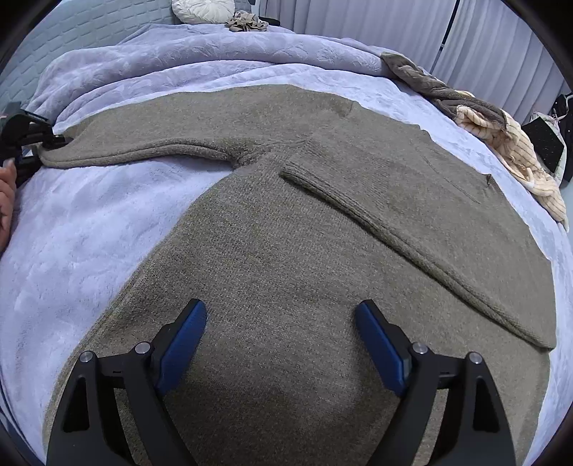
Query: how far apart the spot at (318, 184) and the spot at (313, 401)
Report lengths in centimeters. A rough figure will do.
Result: 13 centimetres.
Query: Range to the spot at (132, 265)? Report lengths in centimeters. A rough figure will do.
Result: 10 centimetres.
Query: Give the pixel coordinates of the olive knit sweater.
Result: (287, 251)
